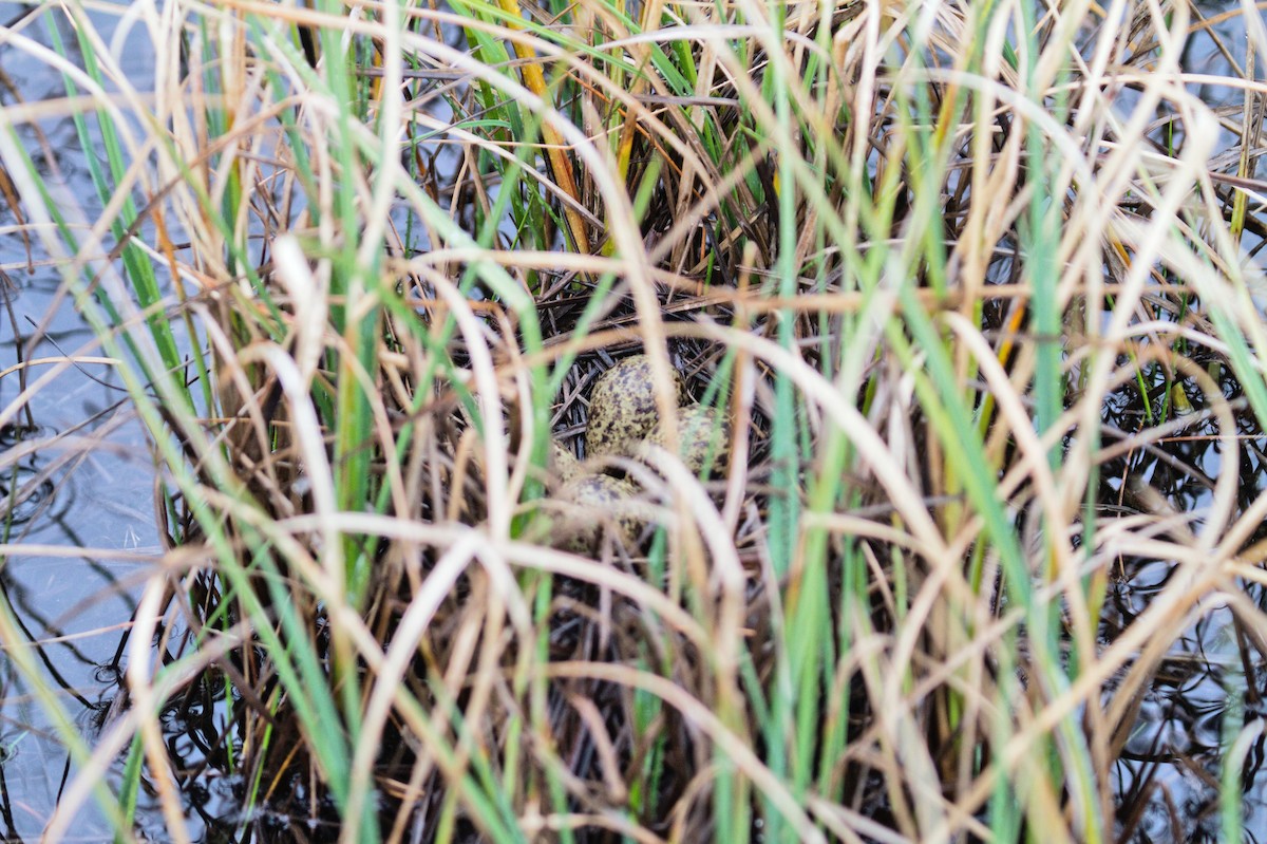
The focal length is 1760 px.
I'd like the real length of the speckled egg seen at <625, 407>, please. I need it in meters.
0.05
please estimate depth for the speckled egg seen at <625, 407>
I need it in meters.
0.74
